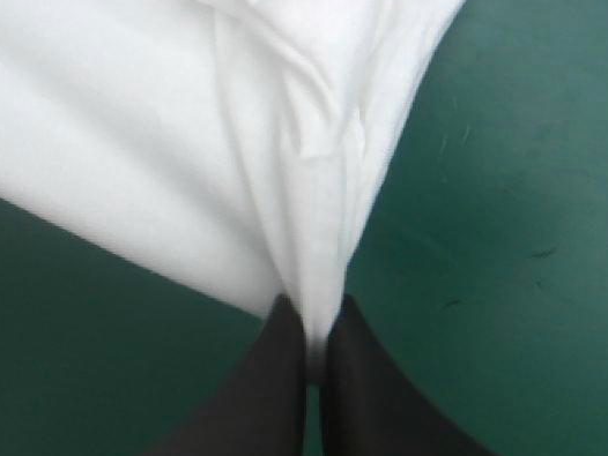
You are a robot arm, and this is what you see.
A string stretched from the spot at pixel <6, 344> to the spot at pixel <187, 90> would measure 125 millimeters.
Out of the spot at pixel <571, 421> and the spot at pixel <135, 16>, the one further from the camera is the spot at pixel <571, 421>.
The spot at pixel <187, 90> is at a depth of 152 millimeters.
Of the spot at pixel <272, 142> and the spot at pixel <6, 344>, the one sitting further away is the spot at pixel <6, 344>.
From the camera's viewpoint, the closer of the spot at pixel <286, 411> and the spot at pixel <570, 300> is the spot at pixel <286, 411>.
